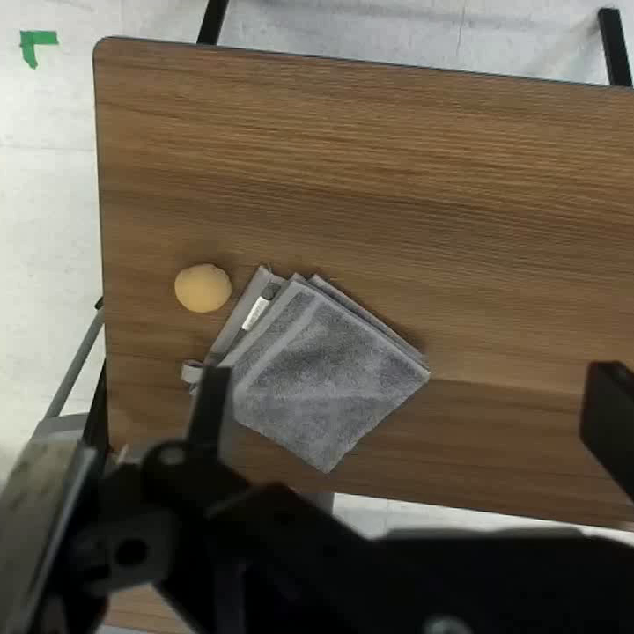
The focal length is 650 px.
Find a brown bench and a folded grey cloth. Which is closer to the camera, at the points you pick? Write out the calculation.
Brown bench: pixel (486, 202), depth ~ 55.8 cm
Folded grey cloth: pixel (323, 370), depth ~ 64.7 cm
Comparison: 55.8 < 64.7
Closer: brown bench
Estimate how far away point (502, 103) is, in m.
0.521
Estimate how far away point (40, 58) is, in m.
1.234
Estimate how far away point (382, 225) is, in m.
0.578
